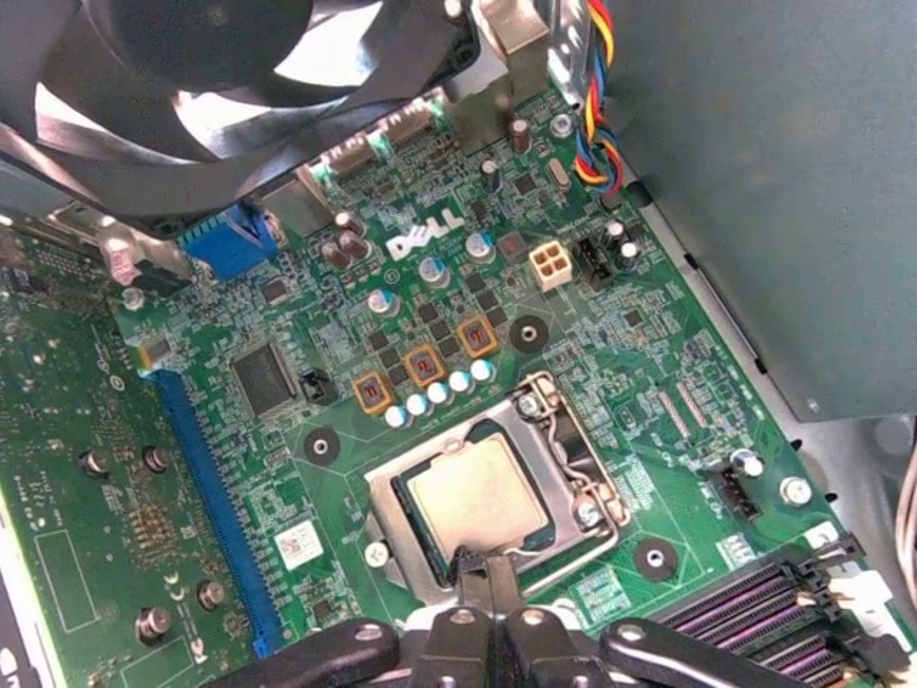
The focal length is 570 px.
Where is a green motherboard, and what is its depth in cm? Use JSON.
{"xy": [431, 307], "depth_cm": 18.4}
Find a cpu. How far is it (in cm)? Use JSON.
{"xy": [476, 496], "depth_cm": 16.7}
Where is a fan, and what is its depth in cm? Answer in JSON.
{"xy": [245, 73], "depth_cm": 11.1}
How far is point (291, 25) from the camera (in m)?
0.106
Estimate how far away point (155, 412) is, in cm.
17.4
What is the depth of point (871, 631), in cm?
13.8
